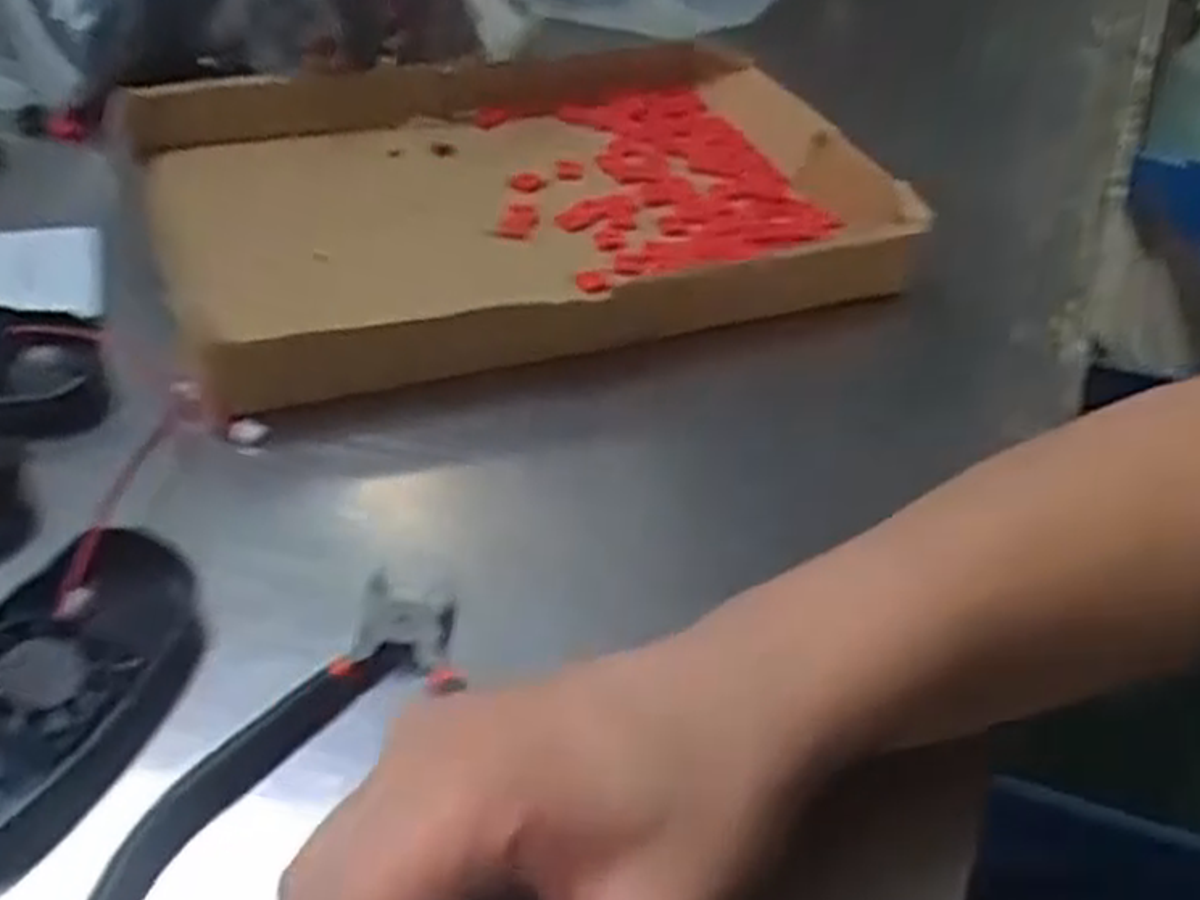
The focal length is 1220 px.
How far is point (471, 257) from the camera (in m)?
0.540
